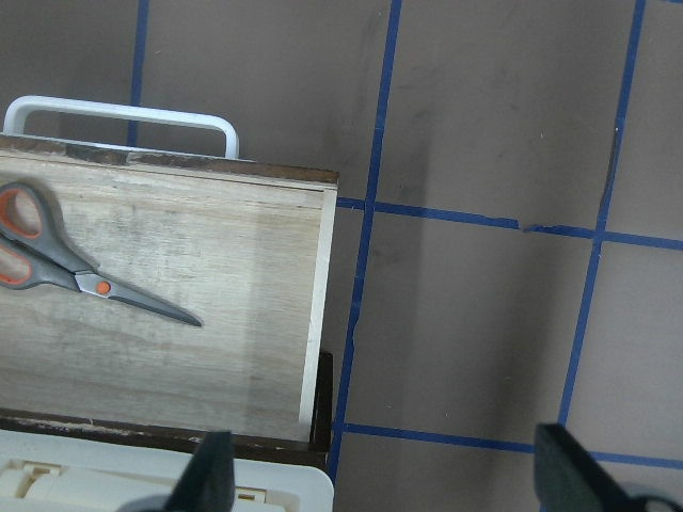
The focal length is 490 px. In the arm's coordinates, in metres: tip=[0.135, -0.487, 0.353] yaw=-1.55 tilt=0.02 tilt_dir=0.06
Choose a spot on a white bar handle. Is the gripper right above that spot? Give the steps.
White bar handle: pixel (22, 106)
Going straight down, the gripper lands at: (357, 287)
Gap right in the image ≈ -0.243 m
Gap up in the image ≈ 0.159 m
Image right, in the arm's axes = (cos(yaw), sin(yaw)) = (cos(-1.55), sin(-1.55)) = (0.021, -1.000)
Image up, in the arm's axes = (-sin(yaw), cos(yaw)) = (1.000, 0.021)
Move = gap right × image right + gap up × image up = -0.243 × (0.021, -1.000) + 0.159 × (1.000, 0.021) = (0.154, 0.246) m
Target = tip + move = (0.135, -0.487) + (0.154, 0.246) = (0.289, -0.241) m
Length of the move = √(0.154² + 0.246²) = 0.290 m
Lined up (within 0.02 m)? 0.290 ≥ 0.02, so no
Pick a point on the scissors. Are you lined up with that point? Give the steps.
Scissors: pixel (36, 250)
Going straight down, the gripper lands at: (357, 287)
Gap right in the image ≈ -0.253 m
Gap up in the image ≈ 0.052 m
Image right, in the arm's axes = (cos(yaw), sin(yaw)) = (cos(-1.55), sin(-1.55)) = (0.021, -1.000)
Image up, in the arm's axes = (-sin(yaw), cos(yaw)) = (1.000, 0.021)
Move = gap right × image right + gap up × image up = -0.253 × (0.021, -1.000) + 0.052 × (1.000, 0.021) = (0.047, 0.254) m
Target = tip + move = (0.135, -0.487) + (0.047, 0.254) = (0.182, -0.233) m
Length of the move = √(0.047² + 0.254²) = 0.258 m
Lined up (within 0.02 m)? 0.258 ≥ 0.02, so no
